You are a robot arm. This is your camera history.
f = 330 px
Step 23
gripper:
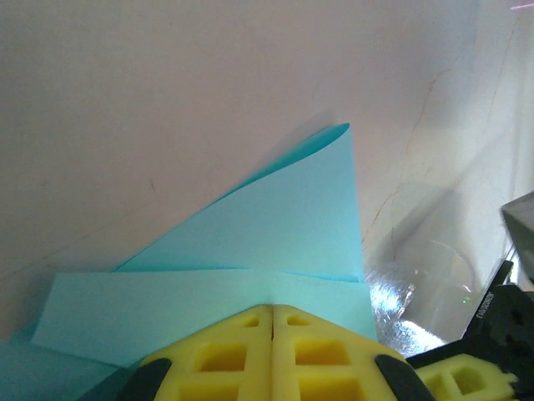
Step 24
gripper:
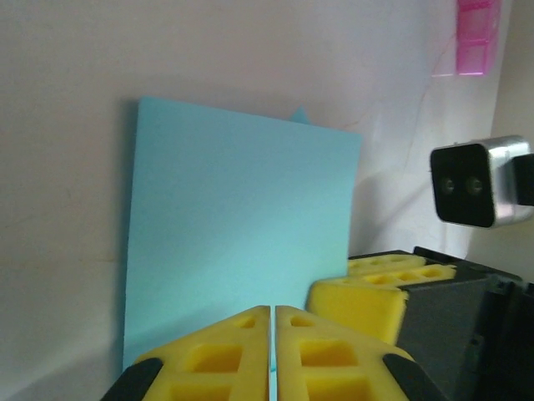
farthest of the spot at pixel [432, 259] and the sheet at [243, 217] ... the spot at pixel [432, 259]
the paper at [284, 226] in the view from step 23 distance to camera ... 9.0 centimeters
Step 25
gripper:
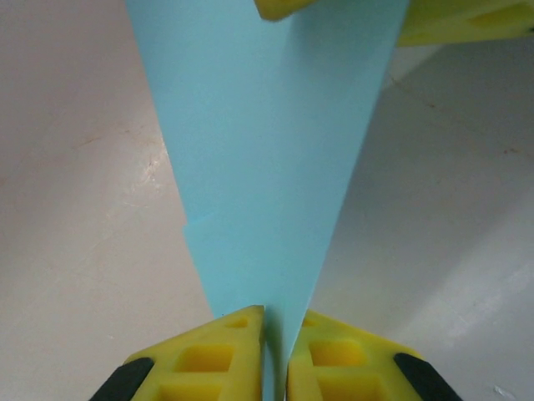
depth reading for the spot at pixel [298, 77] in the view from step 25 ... 10.5 centimeters
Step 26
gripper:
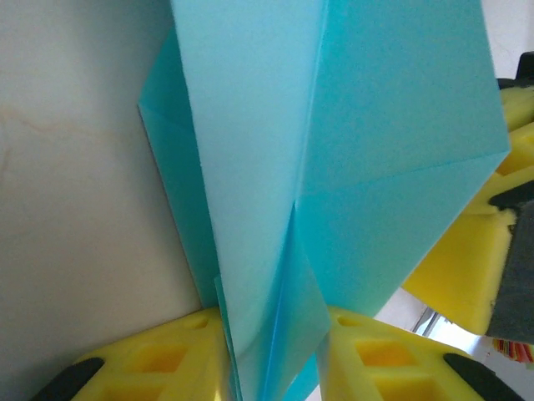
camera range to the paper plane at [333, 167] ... 7.5 centimeters
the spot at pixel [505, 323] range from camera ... 7.7 centimeters
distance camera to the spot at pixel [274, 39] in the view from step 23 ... 7.4 centimeters
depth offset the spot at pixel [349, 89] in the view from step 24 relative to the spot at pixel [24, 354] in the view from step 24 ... 8.7 centimeters
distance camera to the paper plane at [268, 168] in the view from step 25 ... 10.6 centimeters
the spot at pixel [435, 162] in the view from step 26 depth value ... 7.1 centimeters
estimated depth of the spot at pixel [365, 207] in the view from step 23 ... 12.2 centimeters
